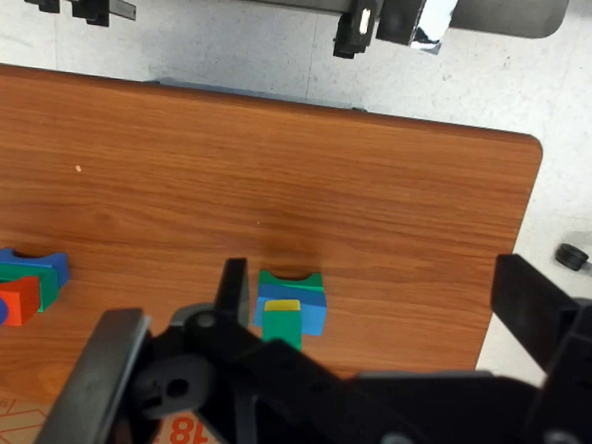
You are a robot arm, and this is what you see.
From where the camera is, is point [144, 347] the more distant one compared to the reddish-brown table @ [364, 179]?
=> No
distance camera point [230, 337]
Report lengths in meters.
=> 0.107 m
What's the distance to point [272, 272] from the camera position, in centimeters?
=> 43.0 cm
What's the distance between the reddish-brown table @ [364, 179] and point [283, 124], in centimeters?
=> 8.5 cm
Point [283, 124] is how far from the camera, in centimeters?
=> 38.5 cm
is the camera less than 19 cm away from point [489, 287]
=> No
